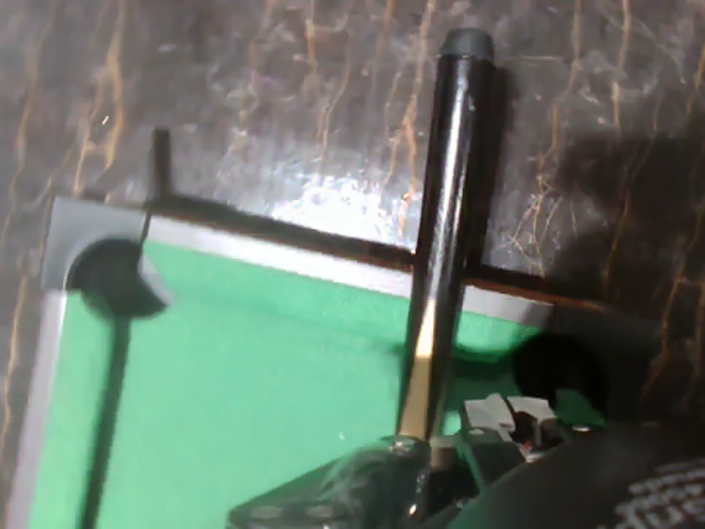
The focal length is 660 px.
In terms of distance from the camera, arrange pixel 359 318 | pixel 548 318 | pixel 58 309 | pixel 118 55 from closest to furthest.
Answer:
pixel 548 318
pixel 359 318
pixel 58 309
pixel 118 55

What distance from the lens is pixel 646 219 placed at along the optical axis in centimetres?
31.1

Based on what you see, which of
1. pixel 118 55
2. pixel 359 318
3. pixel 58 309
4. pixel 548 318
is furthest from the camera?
pixel 118 55

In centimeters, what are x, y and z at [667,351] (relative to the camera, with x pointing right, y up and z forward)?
(15.4, -4.3, 31.7)

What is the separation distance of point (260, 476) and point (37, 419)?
103mm

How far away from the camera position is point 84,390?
11.90 inches

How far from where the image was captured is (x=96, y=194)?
34.4 cm

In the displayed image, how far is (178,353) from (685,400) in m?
0.241

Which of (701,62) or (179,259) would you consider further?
(701,62)

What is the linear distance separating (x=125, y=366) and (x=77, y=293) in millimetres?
38

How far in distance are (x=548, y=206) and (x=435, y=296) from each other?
0.107 m

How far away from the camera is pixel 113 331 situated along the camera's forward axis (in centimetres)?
29.0

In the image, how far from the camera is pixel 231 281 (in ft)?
0.890

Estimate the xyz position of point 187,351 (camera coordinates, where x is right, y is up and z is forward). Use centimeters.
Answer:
(-6.9, -3.7, 28.4)

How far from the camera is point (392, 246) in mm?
328

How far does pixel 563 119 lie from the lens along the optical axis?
1.016ft

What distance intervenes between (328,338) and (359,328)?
1.4 cm

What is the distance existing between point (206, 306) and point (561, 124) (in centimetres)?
18.2

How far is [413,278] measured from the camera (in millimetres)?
249

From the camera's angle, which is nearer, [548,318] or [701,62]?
[548,318]

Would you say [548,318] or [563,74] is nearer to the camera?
[548,318]

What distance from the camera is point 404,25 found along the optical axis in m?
0.314

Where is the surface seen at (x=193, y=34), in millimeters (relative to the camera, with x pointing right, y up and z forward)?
(-76, 111, 327)
